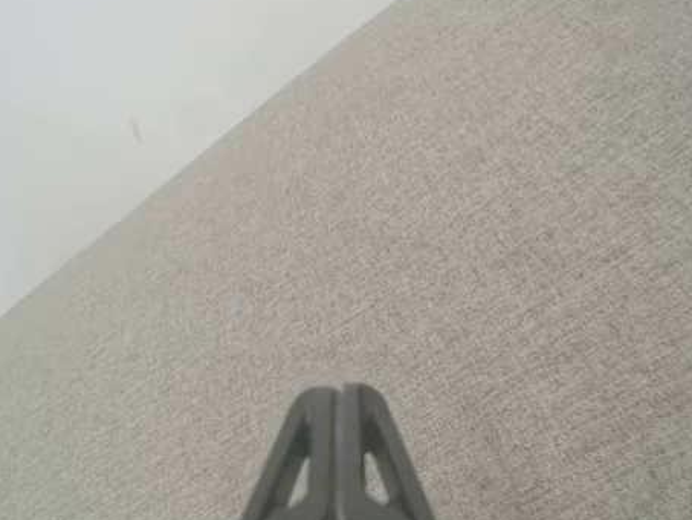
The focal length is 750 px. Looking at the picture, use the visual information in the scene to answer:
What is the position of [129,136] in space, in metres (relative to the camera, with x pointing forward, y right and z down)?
(0.609, -0.167, -0.093)

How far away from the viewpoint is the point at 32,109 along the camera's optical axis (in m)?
0.591

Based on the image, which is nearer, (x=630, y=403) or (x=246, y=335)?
(x=630, y=403)

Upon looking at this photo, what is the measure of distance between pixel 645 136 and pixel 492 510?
111mm

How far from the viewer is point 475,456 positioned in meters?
0.169

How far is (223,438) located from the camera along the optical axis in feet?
0.735

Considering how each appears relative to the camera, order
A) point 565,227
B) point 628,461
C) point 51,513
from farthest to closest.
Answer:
1. point 51,513
2. point 565,227
3. point 628,461

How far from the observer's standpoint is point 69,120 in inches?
23.57

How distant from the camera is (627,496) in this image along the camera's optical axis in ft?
0.472

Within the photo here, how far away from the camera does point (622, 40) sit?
24.4 cm

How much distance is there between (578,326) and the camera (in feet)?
0.582

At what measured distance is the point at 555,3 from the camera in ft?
0.943

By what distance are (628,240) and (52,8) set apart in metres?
0.497

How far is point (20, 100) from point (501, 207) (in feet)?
1.559

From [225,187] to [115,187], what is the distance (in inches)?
11.24

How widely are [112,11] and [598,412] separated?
0.508m

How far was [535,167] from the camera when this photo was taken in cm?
22.6

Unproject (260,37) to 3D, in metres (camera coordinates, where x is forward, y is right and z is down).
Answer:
(0.589, -0.062, -0.160)

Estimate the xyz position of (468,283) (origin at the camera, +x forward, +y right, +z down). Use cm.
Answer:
(20.8, 3.4, 0.7)

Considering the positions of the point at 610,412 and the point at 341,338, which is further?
the point at 341,338

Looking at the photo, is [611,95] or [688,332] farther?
[611,95]

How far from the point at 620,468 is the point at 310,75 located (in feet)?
1.027

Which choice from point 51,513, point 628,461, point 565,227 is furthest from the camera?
point 51,513
